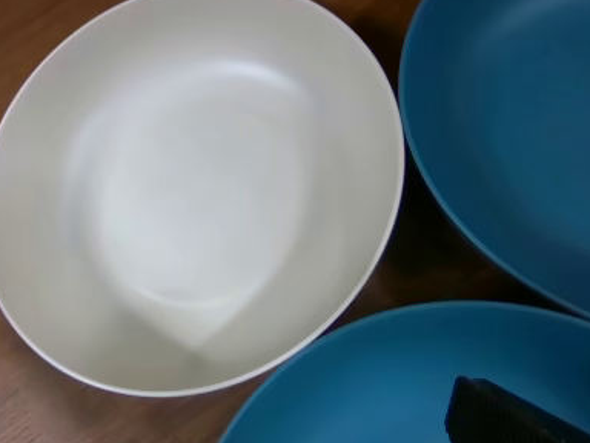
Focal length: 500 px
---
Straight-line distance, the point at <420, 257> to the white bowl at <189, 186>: 12.3 centimeters.
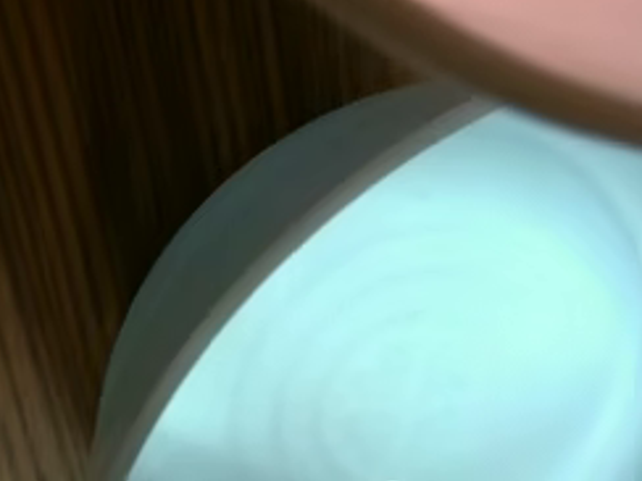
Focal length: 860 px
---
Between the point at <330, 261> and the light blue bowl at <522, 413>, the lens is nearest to the point at <330, 261>.
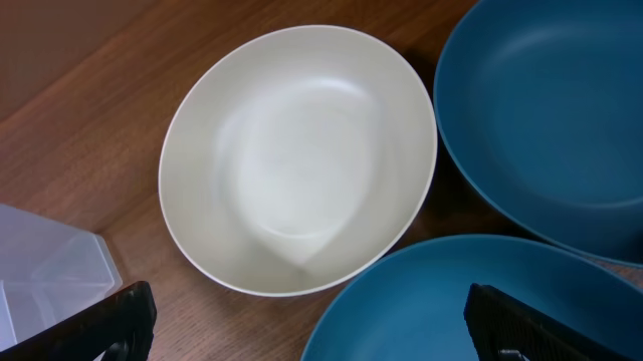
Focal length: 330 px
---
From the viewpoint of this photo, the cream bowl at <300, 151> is 27.6 centimeters away.
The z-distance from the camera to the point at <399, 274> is 19.2 centimeters.
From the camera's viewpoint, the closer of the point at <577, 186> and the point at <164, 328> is the point at <577, 186>.
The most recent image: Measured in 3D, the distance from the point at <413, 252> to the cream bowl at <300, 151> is 13.2 centimeters.
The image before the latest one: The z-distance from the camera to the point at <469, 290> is 13.7 centimeters.
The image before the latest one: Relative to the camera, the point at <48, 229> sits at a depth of 11.0 centimeters.
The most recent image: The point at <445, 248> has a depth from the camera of 18.2 centimeters.
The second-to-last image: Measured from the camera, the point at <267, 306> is 12.3 centimeters away.
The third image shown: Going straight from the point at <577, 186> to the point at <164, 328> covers 31.9 centimeters.
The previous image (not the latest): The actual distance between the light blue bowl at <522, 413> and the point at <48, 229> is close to 8.3 centimeters.
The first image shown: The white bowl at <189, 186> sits 26.8 centimeters from the camera.
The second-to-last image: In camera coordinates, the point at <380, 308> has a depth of 13.1 centimeters.
